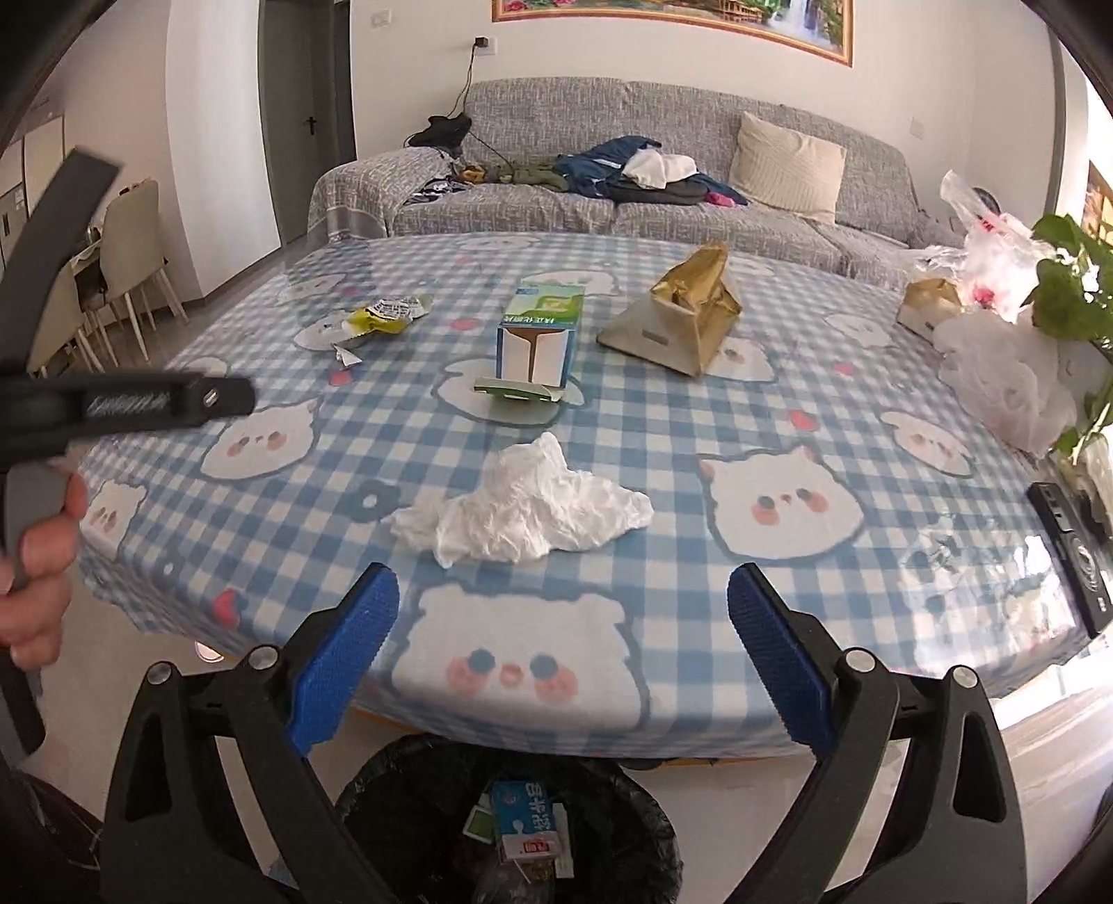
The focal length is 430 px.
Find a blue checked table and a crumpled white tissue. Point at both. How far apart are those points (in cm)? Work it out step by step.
Blue checked table: pixel (696, 432), depth ≈ 25.9 cm
Crumpled white tissue: pixel (524, 505), depth ≈ 17.9 cm
Offset in the image plane ≈ 10.4 cm
Depth offset = 25.9 − 17.9 = 8.0 cm
Straight-line distance = √(offset in the image plane² + depth offset²) = √(10.4² + 8.0²) = 13.1 cm
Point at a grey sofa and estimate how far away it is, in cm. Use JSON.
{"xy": [643, 116], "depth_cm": 123.8}
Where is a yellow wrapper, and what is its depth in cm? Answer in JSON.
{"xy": [387, 316], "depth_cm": 31.4}
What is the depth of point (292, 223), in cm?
245.3
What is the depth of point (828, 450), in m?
0.249
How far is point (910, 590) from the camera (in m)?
0.169
